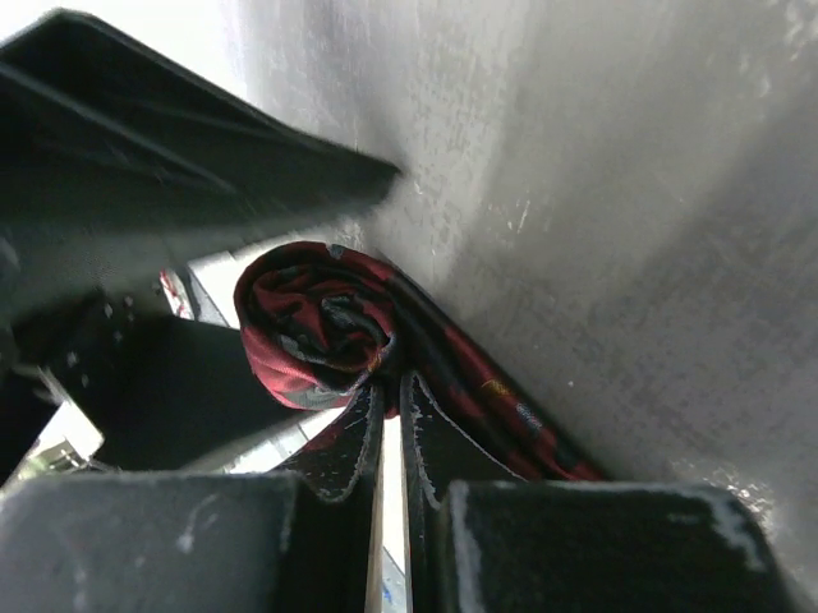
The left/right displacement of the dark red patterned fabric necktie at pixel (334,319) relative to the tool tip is 16 mm left.
